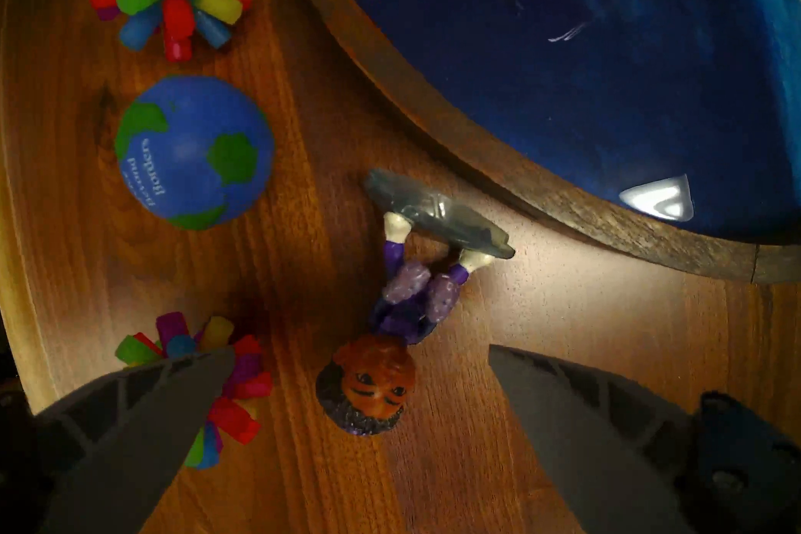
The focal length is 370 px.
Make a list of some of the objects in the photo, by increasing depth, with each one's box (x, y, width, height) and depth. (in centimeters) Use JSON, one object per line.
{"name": "blue globe ball", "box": [115, 76, 159, 154], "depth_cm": 13.1}
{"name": "colorful spiky toy ball", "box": [115, 312, 157, 157], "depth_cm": 16.7}

